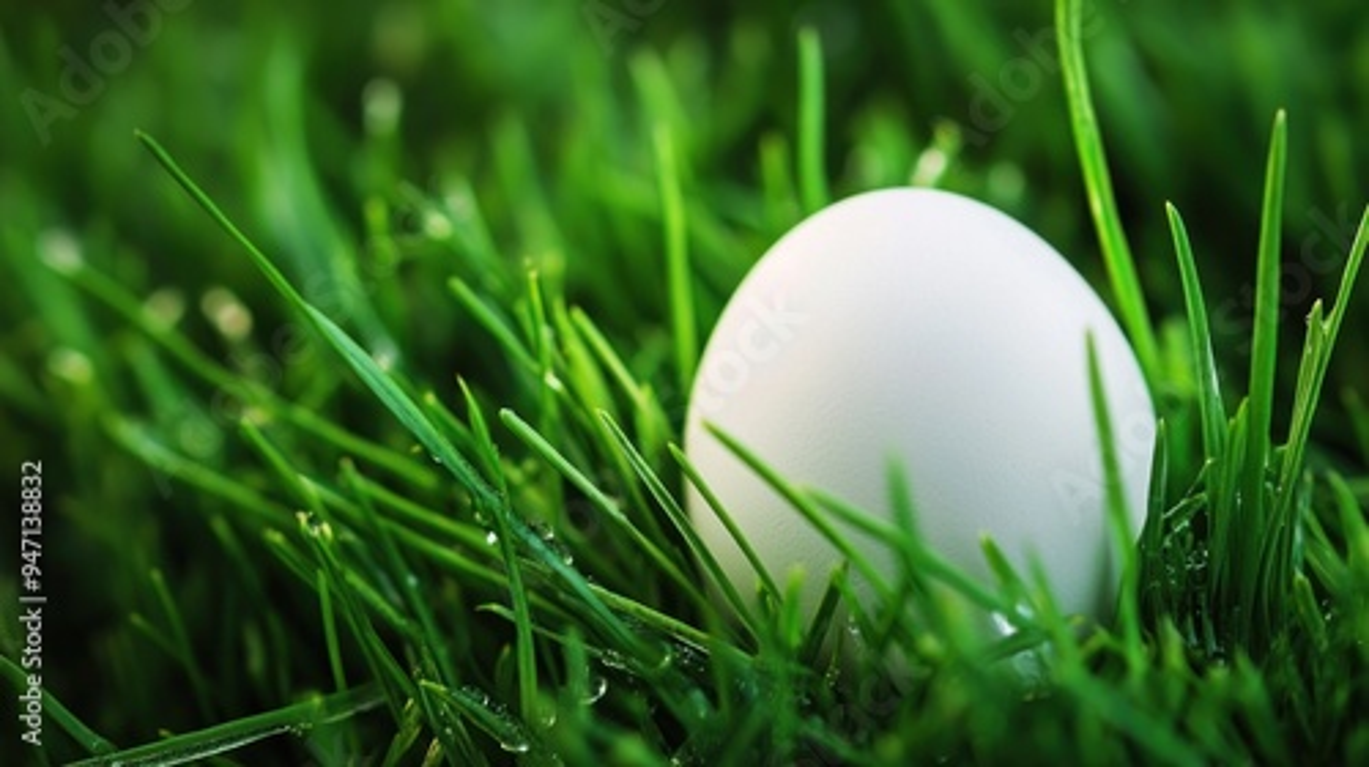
The camera sees the spot at 885,278 at a depth of 0.247 metres.
The z-distance from the camera to the sunlit grass blade seen at 1266,321 is 0.239 metres.
A straight line from the white egg seen at 921,398 to the sunlit grass blade seen at 1266,321 would be 0.034 metres long.
The spot at 858,250 appears at a camera distance of 0.251 metres.
The camera is separated from the white egg by 0.240 metres.
The spot at 888,631 sits 0.234 metres from the camera.
The range from the camera to the spot at 989,365 is 0.242 metres.
